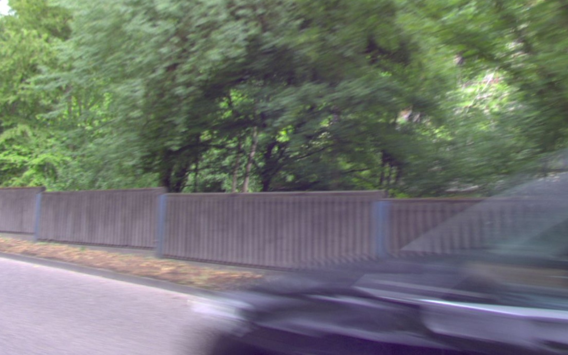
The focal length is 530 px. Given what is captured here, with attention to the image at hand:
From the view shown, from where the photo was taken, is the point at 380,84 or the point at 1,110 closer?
the point at 380,84

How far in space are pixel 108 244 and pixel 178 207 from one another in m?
1.95

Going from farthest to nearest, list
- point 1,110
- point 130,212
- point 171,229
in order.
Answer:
1. point 1,110
2. point 130,212
3. point 171,229

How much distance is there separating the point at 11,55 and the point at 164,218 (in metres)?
18.6

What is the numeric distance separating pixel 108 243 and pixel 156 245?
134cm

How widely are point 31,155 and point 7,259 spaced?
14.6 metres

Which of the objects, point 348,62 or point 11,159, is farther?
point 11,159

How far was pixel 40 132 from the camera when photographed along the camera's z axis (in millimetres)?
24944

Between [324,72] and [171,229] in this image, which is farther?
[324,72]

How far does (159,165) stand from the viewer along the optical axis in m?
13.7

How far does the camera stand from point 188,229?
7876mm

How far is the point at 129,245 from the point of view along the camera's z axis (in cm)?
887

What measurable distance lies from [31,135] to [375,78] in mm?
19133

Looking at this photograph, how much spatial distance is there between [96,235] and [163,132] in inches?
109

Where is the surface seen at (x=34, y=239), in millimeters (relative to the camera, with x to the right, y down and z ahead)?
(-5080, 1219, 10939)

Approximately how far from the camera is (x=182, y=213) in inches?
317

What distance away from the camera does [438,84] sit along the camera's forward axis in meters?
11.0

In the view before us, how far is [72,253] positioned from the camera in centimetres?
964

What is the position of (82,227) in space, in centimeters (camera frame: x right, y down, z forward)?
(-366, 89, 974)

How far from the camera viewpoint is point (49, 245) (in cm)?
1052

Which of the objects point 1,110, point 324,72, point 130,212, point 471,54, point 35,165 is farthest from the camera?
point 1,110

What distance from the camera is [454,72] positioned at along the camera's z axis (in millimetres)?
11570

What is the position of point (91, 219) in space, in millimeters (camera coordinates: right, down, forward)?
(-3487, 743, 9683)
